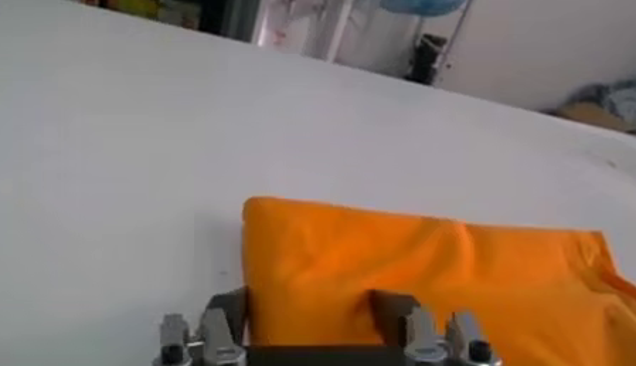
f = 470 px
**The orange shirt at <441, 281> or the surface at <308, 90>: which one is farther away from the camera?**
surface at <308, 90>

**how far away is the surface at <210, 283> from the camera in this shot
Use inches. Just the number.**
9.1

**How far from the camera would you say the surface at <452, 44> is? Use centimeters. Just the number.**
172.7

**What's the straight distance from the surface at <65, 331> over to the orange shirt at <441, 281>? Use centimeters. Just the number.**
19.6

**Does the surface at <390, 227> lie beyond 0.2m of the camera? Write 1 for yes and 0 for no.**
1

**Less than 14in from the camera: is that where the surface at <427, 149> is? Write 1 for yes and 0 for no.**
0

